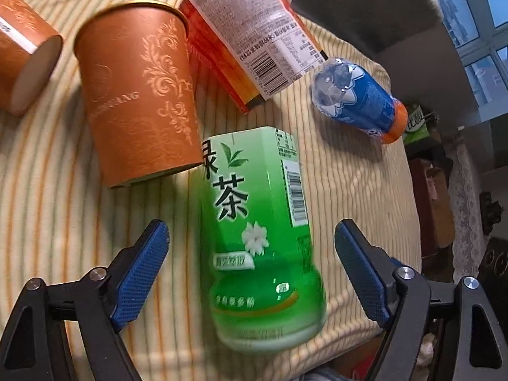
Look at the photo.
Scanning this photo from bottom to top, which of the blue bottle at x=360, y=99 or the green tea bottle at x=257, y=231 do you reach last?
the blue bottle
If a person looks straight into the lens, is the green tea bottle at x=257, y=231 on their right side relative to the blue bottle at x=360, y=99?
yes
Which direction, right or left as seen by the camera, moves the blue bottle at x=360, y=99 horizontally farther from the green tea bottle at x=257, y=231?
right
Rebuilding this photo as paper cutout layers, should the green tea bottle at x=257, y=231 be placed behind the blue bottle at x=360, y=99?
no
